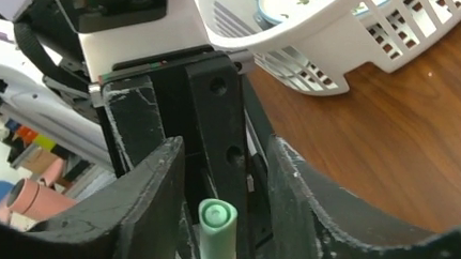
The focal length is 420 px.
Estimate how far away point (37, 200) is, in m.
0.785
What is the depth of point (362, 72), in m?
0.537
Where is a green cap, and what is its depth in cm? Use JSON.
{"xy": [217, 213], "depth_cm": 13.0}
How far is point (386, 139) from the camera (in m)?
0.458
